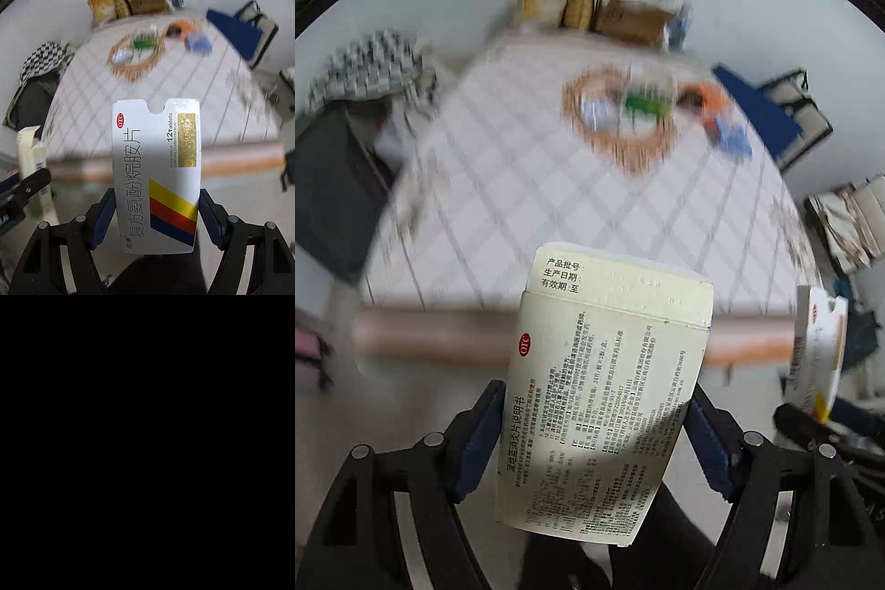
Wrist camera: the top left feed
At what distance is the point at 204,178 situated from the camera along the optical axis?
238 mm

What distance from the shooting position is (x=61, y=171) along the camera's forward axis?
308 mm

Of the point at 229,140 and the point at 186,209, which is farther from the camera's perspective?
the point at 229,140

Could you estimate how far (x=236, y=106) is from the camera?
0.887 feet

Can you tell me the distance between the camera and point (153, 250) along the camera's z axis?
10.4cm

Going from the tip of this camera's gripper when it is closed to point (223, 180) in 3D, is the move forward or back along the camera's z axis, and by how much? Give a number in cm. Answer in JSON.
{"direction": "forward", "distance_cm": 10.3}

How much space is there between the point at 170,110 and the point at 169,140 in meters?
0.024

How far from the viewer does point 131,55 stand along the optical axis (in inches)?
15.77

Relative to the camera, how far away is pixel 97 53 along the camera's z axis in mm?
459

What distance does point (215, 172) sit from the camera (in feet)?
0.777

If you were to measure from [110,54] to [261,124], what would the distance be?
535 millimetres

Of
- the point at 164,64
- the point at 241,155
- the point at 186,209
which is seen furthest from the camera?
the point at 164,64

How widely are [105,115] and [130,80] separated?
118mm

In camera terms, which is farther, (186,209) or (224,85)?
(224,85)

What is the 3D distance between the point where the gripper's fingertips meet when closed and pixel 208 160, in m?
0.160

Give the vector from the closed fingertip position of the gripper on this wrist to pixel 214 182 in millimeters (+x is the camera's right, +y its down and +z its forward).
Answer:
(113, 22, 107)

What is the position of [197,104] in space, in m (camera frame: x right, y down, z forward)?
(0.040, -0.035, 0.105)

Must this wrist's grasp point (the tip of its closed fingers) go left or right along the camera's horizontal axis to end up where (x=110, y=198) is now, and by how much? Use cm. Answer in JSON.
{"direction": "left", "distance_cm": 3.8}

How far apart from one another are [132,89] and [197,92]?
0.541 feet

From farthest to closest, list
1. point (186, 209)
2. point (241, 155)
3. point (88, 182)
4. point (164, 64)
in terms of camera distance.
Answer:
1. point (164, 64)
2. point (88, 182)
3. point (241, 155)
4. point (186, 209)

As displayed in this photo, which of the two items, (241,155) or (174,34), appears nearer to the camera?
(241,155)

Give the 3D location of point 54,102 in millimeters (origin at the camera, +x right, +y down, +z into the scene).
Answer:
(-341, -166, 409)

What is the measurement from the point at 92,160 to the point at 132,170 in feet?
0.727

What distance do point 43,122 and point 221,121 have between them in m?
1.178

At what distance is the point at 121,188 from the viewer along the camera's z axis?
106 millimetres

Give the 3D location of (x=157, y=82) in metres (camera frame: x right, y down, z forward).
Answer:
(0.024, -0.167, 0.333)

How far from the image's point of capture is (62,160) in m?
0.318
